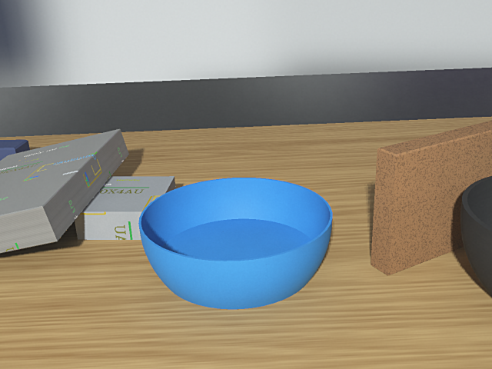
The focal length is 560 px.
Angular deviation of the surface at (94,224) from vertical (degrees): 0
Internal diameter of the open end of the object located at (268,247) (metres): 0.100
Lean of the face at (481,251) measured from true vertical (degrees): 8
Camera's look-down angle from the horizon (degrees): 22
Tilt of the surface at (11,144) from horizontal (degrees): 2
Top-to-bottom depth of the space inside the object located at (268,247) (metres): 0.025
